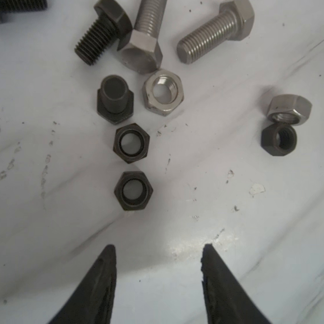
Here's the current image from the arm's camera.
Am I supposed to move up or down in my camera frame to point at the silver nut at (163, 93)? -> up
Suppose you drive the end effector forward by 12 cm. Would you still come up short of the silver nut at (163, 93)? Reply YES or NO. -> NO
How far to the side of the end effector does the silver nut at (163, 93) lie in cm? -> right by 0.4
